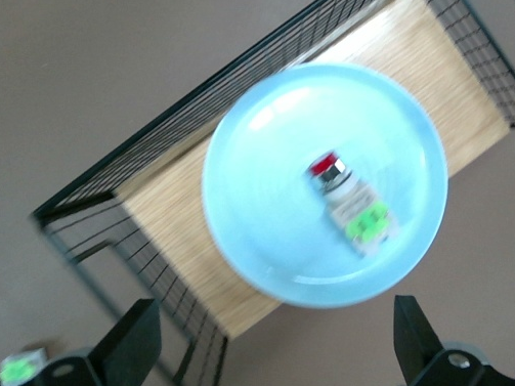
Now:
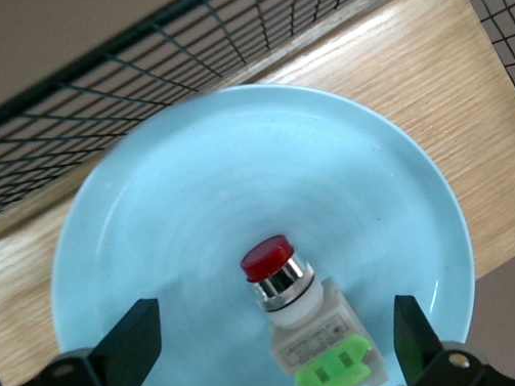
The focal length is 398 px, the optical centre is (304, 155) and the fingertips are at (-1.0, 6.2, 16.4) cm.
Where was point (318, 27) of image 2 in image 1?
[339, 29]
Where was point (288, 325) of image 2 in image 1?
[339, 199]
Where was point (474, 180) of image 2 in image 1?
[443, 113]
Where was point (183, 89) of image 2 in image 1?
[266, 71]
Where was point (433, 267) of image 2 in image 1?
[422, 168]
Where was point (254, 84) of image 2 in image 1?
[307, 64]
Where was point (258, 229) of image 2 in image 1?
[315, 151]
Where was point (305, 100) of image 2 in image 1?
[338, 71]
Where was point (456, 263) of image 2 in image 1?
[435, 162]
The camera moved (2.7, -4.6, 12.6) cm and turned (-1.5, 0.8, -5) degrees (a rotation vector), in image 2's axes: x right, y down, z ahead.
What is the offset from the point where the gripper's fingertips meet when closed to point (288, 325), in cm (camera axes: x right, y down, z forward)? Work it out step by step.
Match in image 1: (339, 199)
Lens distortion: small
Corrected for the turn = (339, 199) rotated by (1.5, -0.8, 5) degrees = (330, 191)
Shift in y = 191 − 325 = -134 px
Pixels from centre = 191 − 155 = 36 px
Depth = (focal length × move down − pixels from centre × move ahead) ÷ shift = (398 × (-4.6) − 36 × 12.6) ÷ (-134) = (-1830.8 − 453.6) ÷ (-134) = -2284.4 ÷ (-134) = 17.0 cm
Right of the camera = (x − centre x) × depth ÷ focal length = (288 − 304) × 17.0 ÷ 398 = -0.7 cm
Down from the camera = (y − centre y) × depth ÷ focal length = (325 − 155) × 17.0 ÷ 398 = 7.3 cm
From the fingertips = (right, down, depth) − fingertips = (-0.7, 7.3, 17.0) − (-1.0, 6.2, 16.4) = (0.3, 1.1, 0.6) cm
If I closed now, would that point be between the fingertips? maybe
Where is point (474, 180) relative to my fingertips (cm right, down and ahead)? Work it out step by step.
Match in image 1: (443, 113)
Lens distortion: small
Corrected for the turn = (443, 113) rotated by (1.5, -0.8, 5) degrees = (441, 115)
Shift in y = 115 − 180 = -65 px
Pixels from centre = 115 − 155 = -40 px
Depth = (focal length × move down − pixels from centre × move ahead) ÷ shift = (398 × (-4.6) − (-40) × 12.6) ÷ (-65) = (-1830.8 − (-504)) ÷ (-65) = -1326.8 ÷ (-65) = 20.4 cm
Right of the camera = (x − centre x) × depth ÷ focal length = (474 − 304) × 20.4 ÷ 398 = 8.7 cm
Down from the camera = (y − centre y) × depth ÷ focal length = (180 − 155) × 20.4 ÷ 398 = 1.3 cm
From the fingertips = (right, down, depth) − fingertips = (8.7, 1.3, 20.4) − (-1.0, 6.2, 16.4) = (9.7, -4.9, 4.0) cm
If I closed now, would that point be between the fingertips? no
